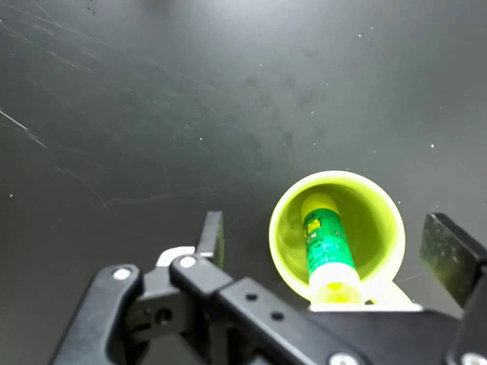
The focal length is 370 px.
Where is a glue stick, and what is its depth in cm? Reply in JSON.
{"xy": [331, 264], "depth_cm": 22.1}
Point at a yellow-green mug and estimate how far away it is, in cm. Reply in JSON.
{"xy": [371, 219], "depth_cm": 26.9}
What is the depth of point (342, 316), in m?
0.094
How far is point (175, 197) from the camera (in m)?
0.338
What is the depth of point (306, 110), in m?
0.340
